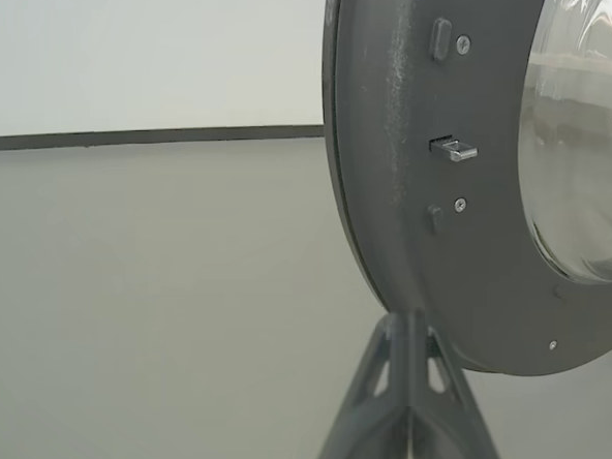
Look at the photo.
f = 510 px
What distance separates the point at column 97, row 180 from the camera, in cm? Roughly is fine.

138 cm

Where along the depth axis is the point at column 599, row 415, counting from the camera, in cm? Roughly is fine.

57 cm

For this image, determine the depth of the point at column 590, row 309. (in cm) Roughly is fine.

31 cm

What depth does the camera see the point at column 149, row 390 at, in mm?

739 mm

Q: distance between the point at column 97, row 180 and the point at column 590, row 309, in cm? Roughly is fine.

129 cm

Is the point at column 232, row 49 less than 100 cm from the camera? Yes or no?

No

